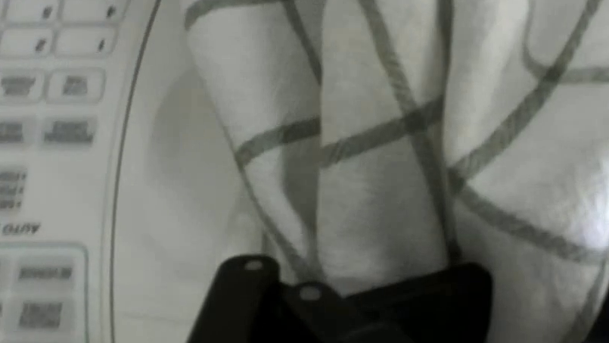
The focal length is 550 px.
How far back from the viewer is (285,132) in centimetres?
14.3

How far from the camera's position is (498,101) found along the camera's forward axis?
4.70 inches

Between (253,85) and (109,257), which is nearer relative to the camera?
(253,85)

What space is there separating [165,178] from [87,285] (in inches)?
1.45

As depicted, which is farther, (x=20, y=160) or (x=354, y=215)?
(x=20, y=160)

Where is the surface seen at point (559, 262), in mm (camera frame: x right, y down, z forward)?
(54, 19, 113)

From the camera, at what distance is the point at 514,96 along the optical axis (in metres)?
0.118

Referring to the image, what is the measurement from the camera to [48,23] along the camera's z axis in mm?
191

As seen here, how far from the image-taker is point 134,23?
0.188 meters

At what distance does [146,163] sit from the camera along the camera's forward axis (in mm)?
173

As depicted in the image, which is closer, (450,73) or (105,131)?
(450,73)

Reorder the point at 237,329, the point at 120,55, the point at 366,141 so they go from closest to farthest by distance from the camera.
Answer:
the point at 237,329 < the point at 366,141 < the point at 120,55

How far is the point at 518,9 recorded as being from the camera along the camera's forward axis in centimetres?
11.6

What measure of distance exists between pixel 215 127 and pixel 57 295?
65 millimetres

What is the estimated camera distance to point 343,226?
132 millimetres

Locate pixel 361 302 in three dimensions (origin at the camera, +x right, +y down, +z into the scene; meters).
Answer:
(0.012, 0.028, 0.116)

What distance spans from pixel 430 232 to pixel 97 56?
0.397 ft

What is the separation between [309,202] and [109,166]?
0.222 feet

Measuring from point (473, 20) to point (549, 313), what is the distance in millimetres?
66

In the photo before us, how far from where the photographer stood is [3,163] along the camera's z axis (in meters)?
0.176

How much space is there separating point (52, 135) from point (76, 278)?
0.045 metres

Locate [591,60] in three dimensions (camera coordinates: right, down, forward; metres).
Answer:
(0.060, -0.023, 0.111)

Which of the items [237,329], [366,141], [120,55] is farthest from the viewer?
[120,55]
